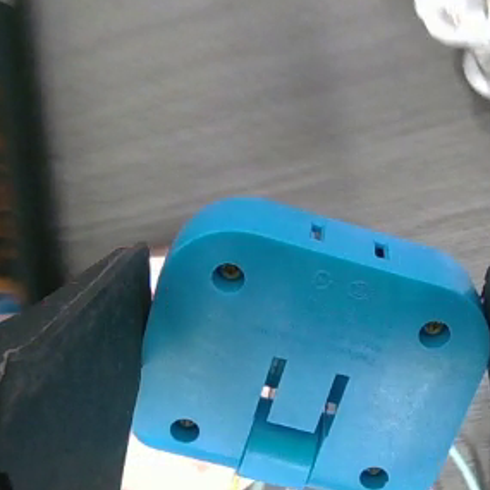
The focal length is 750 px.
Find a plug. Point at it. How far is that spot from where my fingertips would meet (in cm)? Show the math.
Where the fingertips would meet: at (319, 277), depth ≈ 14.9 cm
Plug: at (317, 337), depth ≈ 13.8 cm
Ahead = object depth - fingertip depth = 13.8 - 14.9 = -1.1 cm
Right of the fingertips ≈ 0.0 cm
Down from the fingertips ≈ 1.0 cm
Distance = sqrt(ahead^2 + right^2 + down^2) = sqrt((-1.1)^2 + 0.0^2 + 1.0^2) = 1.5 cm
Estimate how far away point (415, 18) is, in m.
0.290
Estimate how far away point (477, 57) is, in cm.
27.3
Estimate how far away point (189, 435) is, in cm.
14.8
